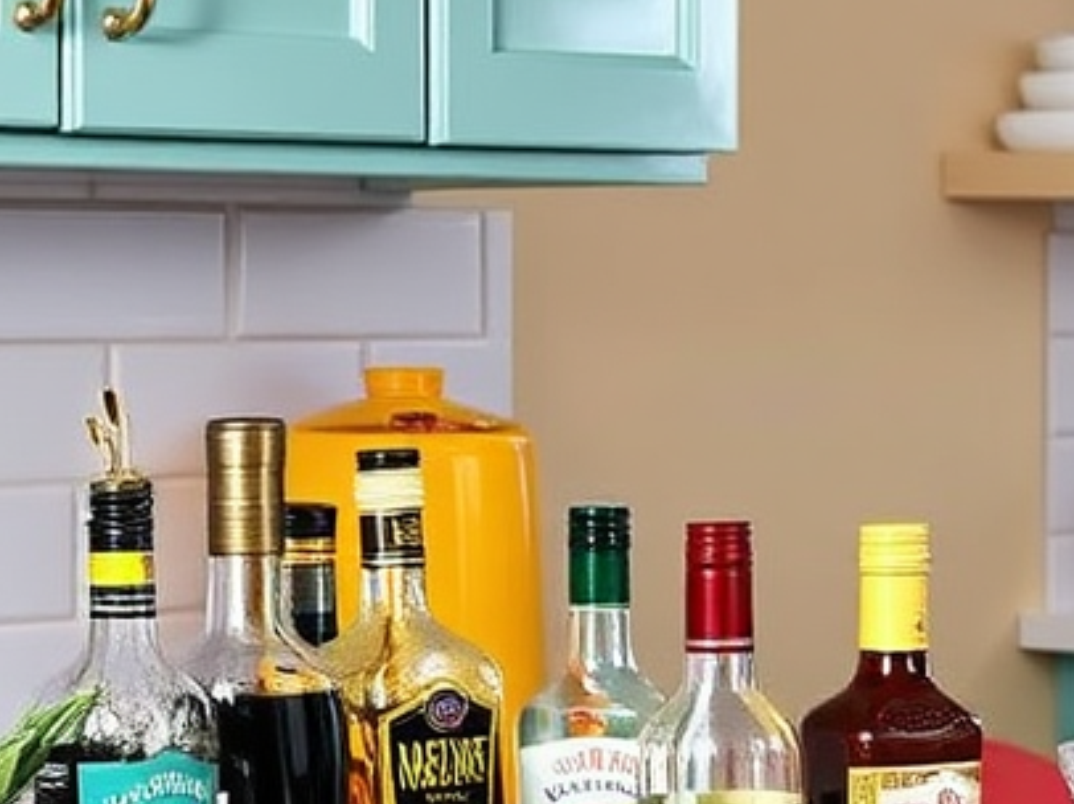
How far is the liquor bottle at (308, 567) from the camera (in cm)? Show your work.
Endpoints: (312, 501), (312, 650)
Actual size ≈ 9.3 cm
Size in the image = 650 − 501 = 149 px
Focal length ≈ 4170 px
Depth = focal length × actual size / size in the image = 4170 × 9.3 / 149 = 260.3 cm
